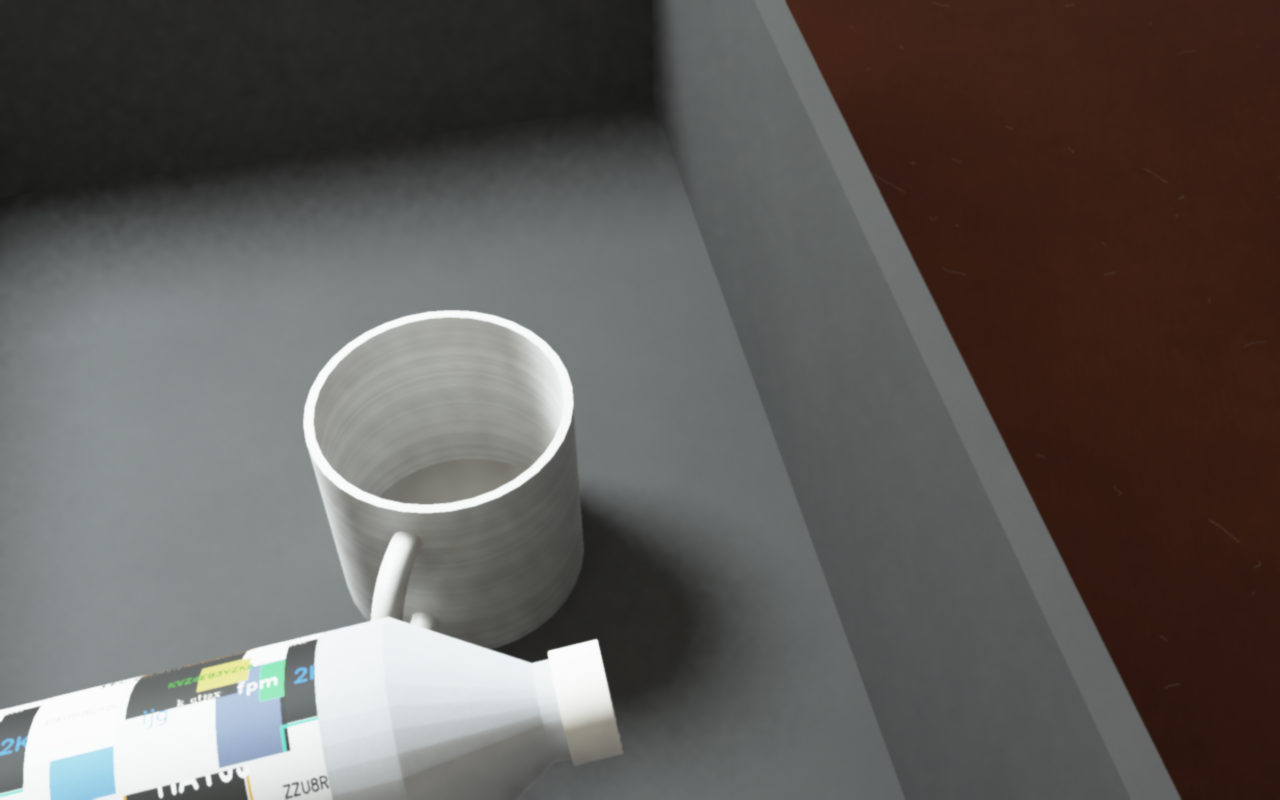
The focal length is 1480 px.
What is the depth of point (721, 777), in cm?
49.9
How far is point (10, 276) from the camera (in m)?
0.668
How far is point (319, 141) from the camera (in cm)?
72.1
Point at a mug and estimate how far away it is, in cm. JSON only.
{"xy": [447, 445], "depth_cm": 58.1}
